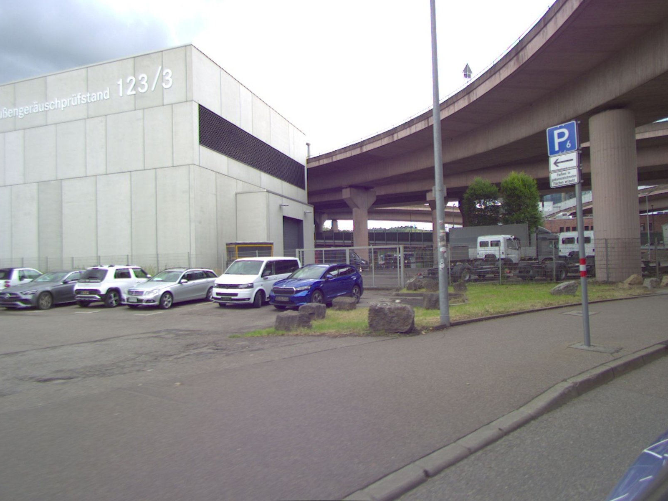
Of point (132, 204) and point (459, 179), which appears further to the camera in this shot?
point (459, 179)

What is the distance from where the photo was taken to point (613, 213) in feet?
69.9

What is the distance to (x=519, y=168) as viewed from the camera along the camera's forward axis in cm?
5933

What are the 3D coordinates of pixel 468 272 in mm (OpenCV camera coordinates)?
(8011, 1265, 24969)

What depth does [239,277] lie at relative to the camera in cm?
1565

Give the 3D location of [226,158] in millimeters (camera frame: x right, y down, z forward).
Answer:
(-8593, -7018, 32717)

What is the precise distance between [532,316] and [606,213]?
16446 millimetres

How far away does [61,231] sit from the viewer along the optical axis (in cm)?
3197

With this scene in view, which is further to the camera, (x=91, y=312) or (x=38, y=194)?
(x=38, y=194)

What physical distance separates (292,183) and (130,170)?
18909mm

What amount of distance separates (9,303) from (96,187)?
1800 centimetres

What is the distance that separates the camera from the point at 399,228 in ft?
249

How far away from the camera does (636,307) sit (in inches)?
386

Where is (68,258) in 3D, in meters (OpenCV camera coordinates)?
(-20.65, 0.59, 31.71)

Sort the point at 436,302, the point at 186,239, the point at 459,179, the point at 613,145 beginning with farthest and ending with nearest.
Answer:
the point at 459,179 → the point at 186,239 → the point at 613,145 → the point at 436,302

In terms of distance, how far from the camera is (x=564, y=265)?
22911mm

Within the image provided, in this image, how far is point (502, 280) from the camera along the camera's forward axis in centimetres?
2133

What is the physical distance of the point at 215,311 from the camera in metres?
14.4

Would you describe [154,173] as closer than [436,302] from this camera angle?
No

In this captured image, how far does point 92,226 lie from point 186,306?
19.8 m

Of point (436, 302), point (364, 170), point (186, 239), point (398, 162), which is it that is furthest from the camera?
point (364, 170)

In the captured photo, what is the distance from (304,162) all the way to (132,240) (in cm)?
2467

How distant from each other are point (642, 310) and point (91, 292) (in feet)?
56.9
